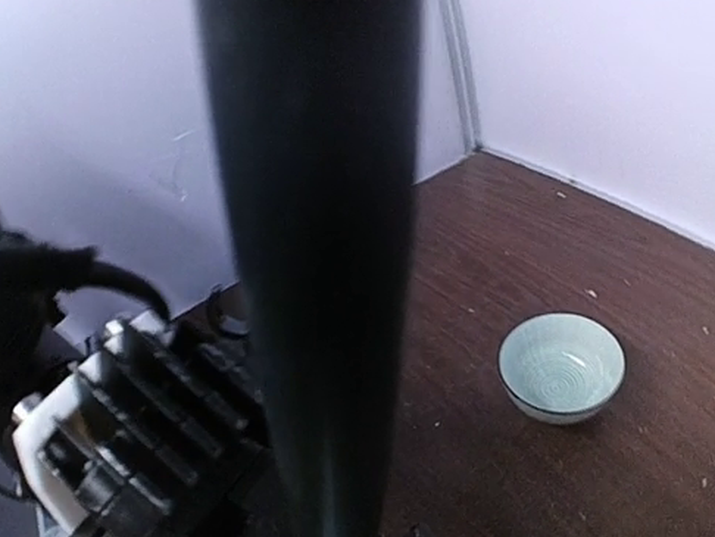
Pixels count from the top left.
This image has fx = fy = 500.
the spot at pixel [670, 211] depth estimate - 60.3 cm
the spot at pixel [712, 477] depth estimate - 32.6 cm
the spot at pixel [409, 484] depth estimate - 39.9 cm
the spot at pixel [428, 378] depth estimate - 48.5 cm
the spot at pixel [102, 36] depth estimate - 50.6 cm
